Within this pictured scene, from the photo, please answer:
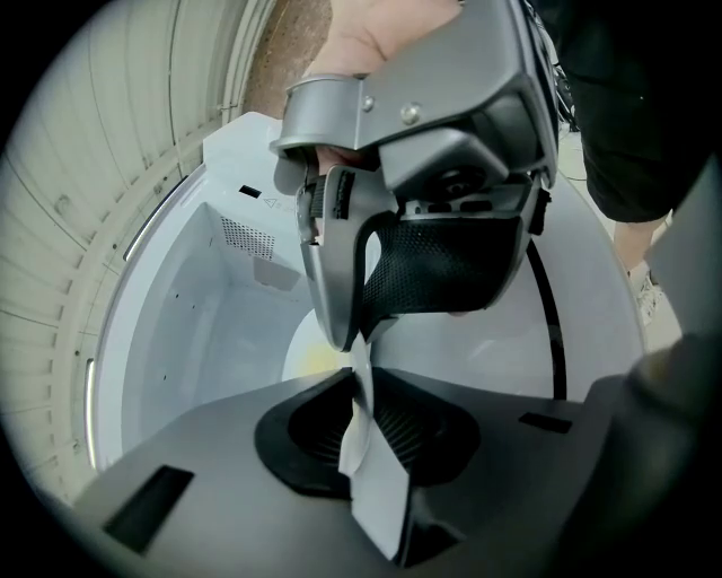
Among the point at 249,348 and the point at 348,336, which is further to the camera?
the point at 249,348

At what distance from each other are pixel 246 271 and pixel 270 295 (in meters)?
0.105

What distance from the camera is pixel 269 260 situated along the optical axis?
0.695ft

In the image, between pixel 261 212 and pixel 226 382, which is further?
pixel 226 382

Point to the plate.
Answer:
(322, 347)

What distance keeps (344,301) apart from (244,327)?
32.7 cm

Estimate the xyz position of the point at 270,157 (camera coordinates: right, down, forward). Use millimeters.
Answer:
(-89, -124, 129)

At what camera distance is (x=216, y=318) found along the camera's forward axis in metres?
0.274

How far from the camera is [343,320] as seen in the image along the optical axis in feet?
0.353

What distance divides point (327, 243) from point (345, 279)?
0.023 meters

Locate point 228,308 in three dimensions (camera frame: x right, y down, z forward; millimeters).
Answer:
(-278, 47, 299)

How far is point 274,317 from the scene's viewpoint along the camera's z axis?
350mm

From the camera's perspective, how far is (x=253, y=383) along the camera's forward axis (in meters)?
0.287

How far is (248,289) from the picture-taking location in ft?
1.087

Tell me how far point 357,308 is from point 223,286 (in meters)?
0.318

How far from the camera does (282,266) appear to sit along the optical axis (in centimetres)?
22.3

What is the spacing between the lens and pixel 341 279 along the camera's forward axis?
0.321 feet

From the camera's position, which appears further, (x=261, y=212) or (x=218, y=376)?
(x=218, y=376)
